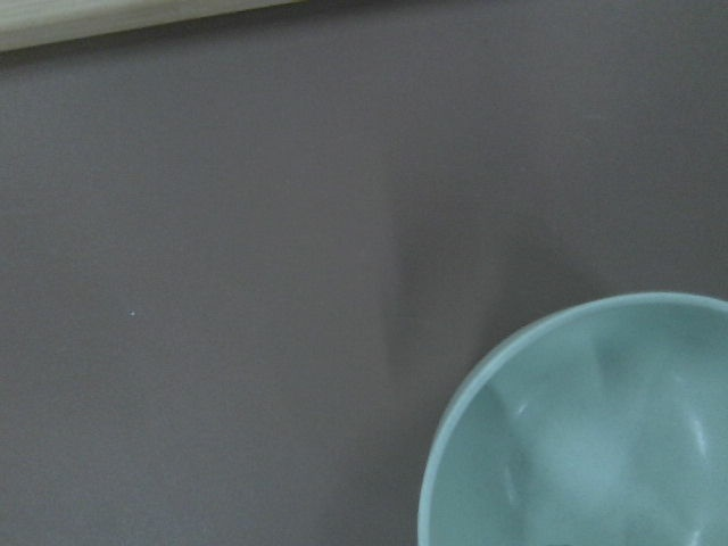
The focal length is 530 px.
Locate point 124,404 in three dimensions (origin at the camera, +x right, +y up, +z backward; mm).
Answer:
(-92, -50, -203)

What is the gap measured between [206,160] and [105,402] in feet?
0.329

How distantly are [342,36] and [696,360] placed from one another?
168 mm

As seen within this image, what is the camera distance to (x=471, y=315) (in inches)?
7.89

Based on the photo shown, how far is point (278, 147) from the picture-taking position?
19.7cm

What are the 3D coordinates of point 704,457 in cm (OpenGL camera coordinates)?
(12.3, -6.6, -19.0)

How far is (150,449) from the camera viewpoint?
204 millimetres

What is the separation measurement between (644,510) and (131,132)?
0.779 feet

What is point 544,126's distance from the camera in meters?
0.196

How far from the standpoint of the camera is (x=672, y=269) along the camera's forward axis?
0.654 feet

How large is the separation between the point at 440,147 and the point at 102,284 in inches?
5.41

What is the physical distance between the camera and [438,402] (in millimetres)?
203

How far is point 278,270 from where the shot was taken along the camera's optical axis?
20.0 cm

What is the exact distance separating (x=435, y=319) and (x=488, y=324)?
0.020m

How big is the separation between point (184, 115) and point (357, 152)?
0.216 ft

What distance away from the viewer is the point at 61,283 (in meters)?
0.200

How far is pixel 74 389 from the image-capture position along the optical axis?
0.664 ft

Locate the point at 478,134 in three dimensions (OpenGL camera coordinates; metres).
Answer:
(0.042, 0.052, -0.196)
